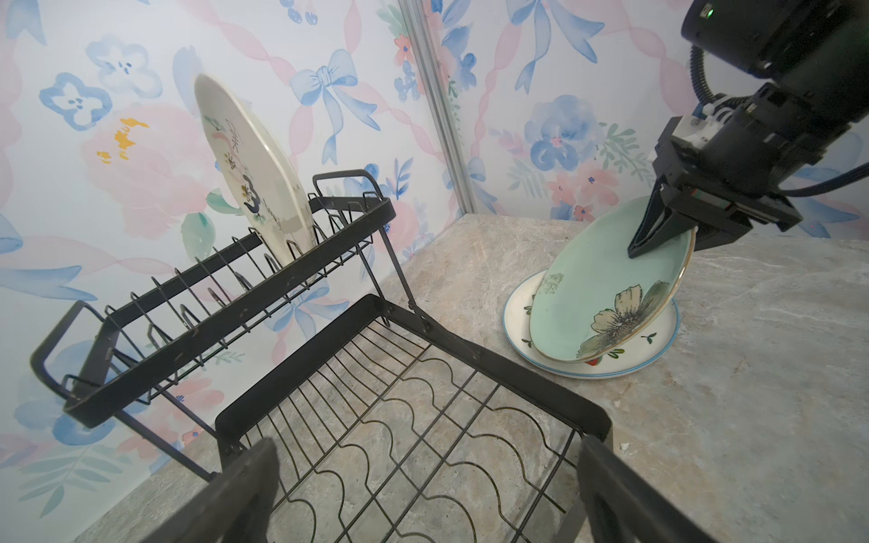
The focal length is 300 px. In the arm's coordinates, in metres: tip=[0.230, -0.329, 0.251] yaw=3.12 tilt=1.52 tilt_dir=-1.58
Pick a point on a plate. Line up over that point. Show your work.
Plate: at (604, 292)
Spot straight below the gripper: below the image
Error right in the image ≈ 0.162 m
Error up in the image ≈ 0.234 m
Image right, in the arm's axes = (cos(yaw), sin(yaw)) = (cos(3.12), sin(3.12)) = (-1.000, 0.022)
Image up, in the arm's axes = (-sin(yaw), cos(yaw)) = (-0.022, -1.000)
Move = error right · image right + error up · image up = 0.162 · (-1.000, 0.022) + 0.234 · (-0.022, -1.000) = (-0.167, -0.230) m
New position = tip + move = (0.230, -0.329) + (-0.167, -0.230) = (0.063, -0.559) m
Length of the move = √((-0.167)² + (-0.230)²) = 0.284 m
Lined up to begin with (within 0.02 m)? 0.284 ≥ 0.02, so no
